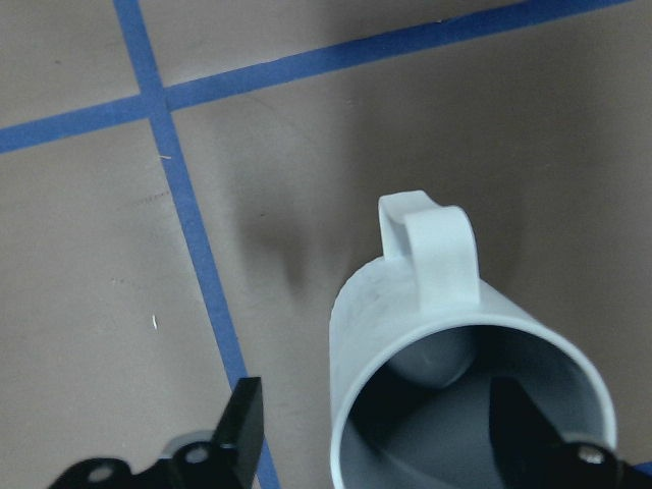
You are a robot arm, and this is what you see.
viewer distance to the surface at (211, 245): 0.22 m.
viewer distance to the surface at (259, 346): 0.23 m.
viewer distance to the surface at (203, 352): 0.23 m.
viewer distance to the surface at (443, 101): 0.21 m.
viewer distance to the surface at (472, 118): 0.21 m.
viewer distance to the surface at (92, 196): 0.21 m.
distance camera to the surface at (493, 142): 0.21 m.
